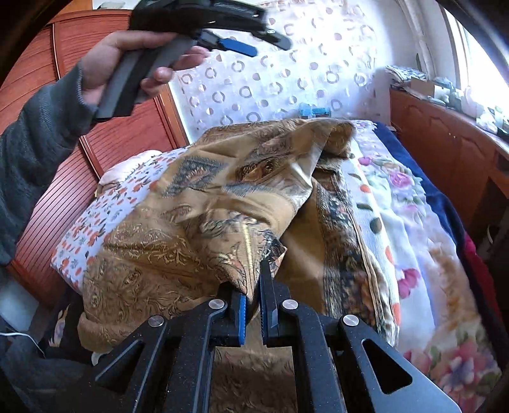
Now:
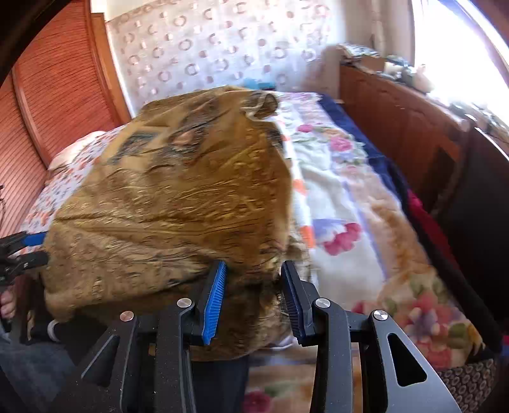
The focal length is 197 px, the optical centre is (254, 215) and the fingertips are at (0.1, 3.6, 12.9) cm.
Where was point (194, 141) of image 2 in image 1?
[264, 178]
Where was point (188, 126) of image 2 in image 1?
[257, 160]
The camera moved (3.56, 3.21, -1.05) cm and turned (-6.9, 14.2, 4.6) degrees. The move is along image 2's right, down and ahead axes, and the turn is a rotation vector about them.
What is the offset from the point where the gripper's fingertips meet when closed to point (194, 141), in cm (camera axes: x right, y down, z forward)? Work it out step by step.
Match in image 1: (264, 178)
Lens distortion: too large to triangulate
Depth by eye ≈ 24.5 cm
Right of the camera ≈ -8.1 cm
Down from the camera ≈ -10.2 cm
Offset = (right, down, depth) - fingertips = (-8.1, -10.2, 24.5) - (0.1, 3.6, 12.9) = (-8.2, -13.8, 11.6) cm
Between the fingers? no
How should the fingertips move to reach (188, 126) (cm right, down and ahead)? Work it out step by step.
Match in image 1: (257, 160)
Lens distortion: too large to triangulate
Depth by eye ≈ 28.3 cm
Right of the camera ≈ -10.7 cm
Down from the camera ≈ -14.5 cm
Offset = (right, down, depth) - fingertips = (-10.7, -14.5, 28.3) - (0.1, 3.6, 12.9) = (-10.8, -18.1, 15.4) cm
Between the fingers? no
